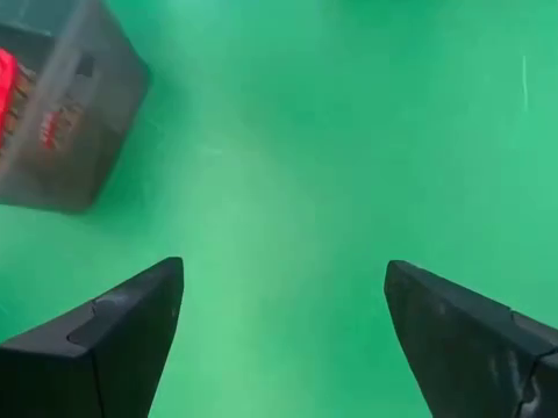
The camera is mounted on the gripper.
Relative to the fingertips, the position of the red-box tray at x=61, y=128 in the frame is higher.
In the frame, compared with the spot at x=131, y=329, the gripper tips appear higher.
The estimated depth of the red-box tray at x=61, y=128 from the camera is 21 centimetres.
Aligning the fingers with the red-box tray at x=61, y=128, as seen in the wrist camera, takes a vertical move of 3 centimetres up.
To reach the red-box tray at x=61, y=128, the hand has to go left.
